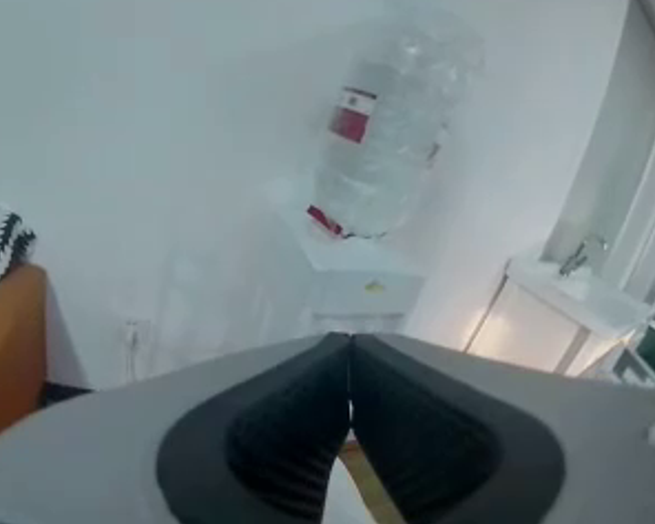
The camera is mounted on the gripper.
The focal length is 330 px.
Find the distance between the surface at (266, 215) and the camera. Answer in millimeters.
The camera is 850 millimeters from the surface at (266, 215).
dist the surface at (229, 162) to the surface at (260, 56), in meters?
Estimated: 0.260 meters.
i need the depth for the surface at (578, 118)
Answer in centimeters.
Roughly 113.4 centimeters.
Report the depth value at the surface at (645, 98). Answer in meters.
Around 1.568 meters.
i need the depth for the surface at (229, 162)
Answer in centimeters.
74.8 centimeters, roughly.
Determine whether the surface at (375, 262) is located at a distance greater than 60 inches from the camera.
Nope
